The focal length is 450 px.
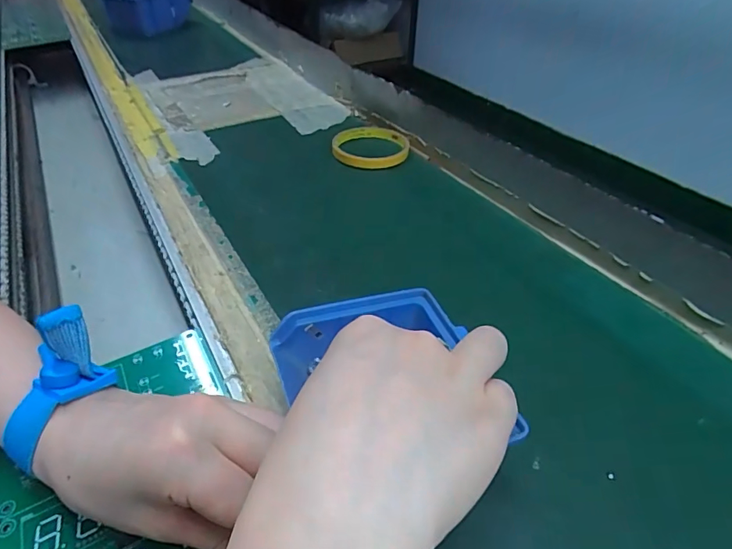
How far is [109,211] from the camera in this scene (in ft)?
2.037

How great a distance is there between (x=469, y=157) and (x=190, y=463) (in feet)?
1.189

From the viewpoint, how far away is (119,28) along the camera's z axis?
91.5 centimetres

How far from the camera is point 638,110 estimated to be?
168.7 cm

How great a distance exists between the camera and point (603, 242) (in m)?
0.345

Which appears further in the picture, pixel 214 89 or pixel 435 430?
pixel 214 89

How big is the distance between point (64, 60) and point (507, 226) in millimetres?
1168

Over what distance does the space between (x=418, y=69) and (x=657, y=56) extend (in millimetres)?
1310

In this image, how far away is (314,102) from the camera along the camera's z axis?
0.625 m

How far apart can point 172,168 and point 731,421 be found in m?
0.489

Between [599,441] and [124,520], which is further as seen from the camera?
[599,441]

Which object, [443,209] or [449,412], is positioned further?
[443,209]

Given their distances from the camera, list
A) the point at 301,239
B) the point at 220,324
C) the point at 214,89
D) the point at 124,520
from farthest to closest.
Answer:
the point at 214,89 > the point at 301,239 > the point at 220,324 > the point at 124,520

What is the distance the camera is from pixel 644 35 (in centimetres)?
139.9

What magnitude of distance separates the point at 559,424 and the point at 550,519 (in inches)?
2.05

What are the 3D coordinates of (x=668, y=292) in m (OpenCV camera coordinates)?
(0.202, 0.012, 0.317)

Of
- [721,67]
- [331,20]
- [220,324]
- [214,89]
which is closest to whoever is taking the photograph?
[220,324]

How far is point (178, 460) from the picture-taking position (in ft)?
0.563

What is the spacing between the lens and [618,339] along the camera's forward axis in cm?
30.1

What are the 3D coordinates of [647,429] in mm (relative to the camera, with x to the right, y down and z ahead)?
(150, 83, 253)

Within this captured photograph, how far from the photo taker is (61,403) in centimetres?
20.8

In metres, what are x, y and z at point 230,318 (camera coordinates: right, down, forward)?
(-0.094, 0.031, 0.308)

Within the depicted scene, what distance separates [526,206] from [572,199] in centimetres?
4.5
